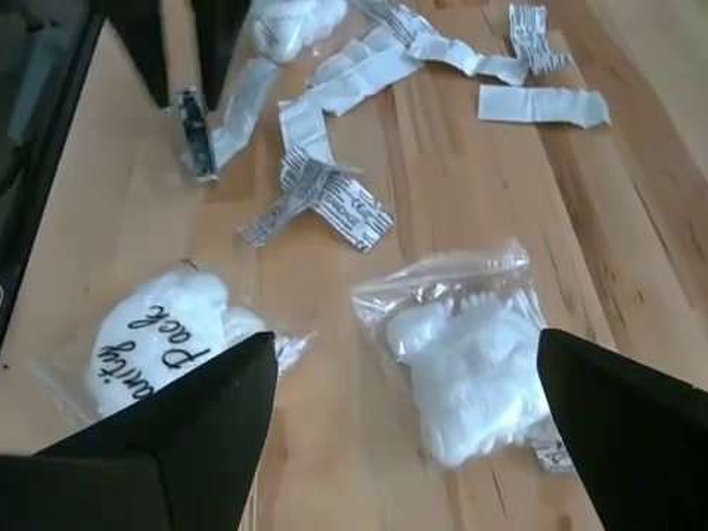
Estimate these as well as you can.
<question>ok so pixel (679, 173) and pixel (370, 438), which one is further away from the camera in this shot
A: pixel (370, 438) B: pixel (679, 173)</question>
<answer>B</answer>
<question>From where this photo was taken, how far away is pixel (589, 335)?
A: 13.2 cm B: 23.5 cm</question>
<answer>B</answer>
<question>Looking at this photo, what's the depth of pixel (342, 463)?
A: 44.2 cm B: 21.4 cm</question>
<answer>B</answer>
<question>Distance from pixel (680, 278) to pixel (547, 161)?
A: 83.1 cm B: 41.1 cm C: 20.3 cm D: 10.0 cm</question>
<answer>D</answer>
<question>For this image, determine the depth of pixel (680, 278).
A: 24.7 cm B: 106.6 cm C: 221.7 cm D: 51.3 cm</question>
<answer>A</answer>
